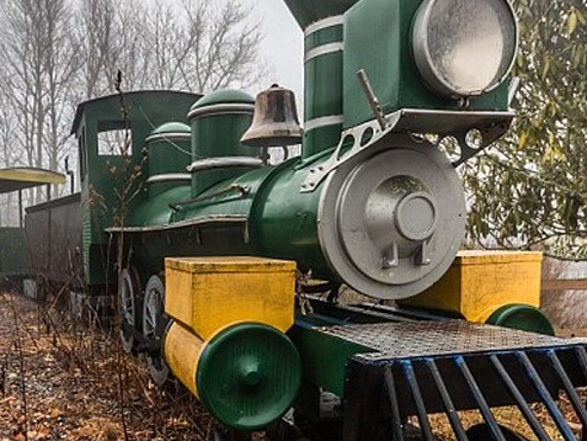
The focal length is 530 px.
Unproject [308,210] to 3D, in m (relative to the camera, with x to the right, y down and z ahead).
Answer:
(0.03, -0.03, 2.80)

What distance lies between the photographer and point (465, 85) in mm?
2606

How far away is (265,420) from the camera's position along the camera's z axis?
7.32 ft

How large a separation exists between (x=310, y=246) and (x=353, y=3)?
1.40 metres

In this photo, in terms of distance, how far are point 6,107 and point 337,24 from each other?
27523 millimetres

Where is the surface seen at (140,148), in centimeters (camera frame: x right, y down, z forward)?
(-188, -83, 630)

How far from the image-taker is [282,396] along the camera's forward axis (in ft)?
7.55

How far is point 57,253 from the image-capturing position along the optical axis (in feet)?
23.8

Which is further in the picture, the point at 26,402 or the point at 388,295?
the point at 26,402

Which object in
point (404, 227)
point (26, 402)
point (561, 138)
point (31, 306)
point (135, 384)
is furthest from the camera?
point (31, 306)

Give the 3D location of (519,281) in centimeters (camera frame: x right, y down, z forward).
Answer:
(111, 36, 311)

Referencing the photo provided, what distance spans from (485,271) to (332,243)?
2.93ft

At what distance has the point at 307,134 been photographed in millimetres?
3273

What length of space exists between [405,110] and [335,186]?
17.5 inches

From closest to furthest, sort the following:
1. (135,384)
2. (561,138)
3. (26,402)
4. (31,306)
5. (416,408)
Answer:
1. (416,408)
2. (26,402)
3. (135,384)
4. (561,138)
5. (31,306)

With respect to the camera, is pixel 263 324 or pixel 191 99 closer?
pixel 263 324

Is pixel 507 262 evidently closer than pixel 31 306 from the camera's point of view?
Yes

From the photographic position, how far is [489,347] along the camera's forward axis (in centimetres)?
209

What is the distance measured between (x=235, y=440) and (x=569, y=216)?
198 inches

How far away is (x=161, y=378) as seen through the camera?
14.1ft

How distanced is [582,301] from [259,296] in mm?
9136

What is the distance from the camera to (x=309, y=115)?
3291mm

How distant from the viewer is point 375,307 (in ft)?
11.1
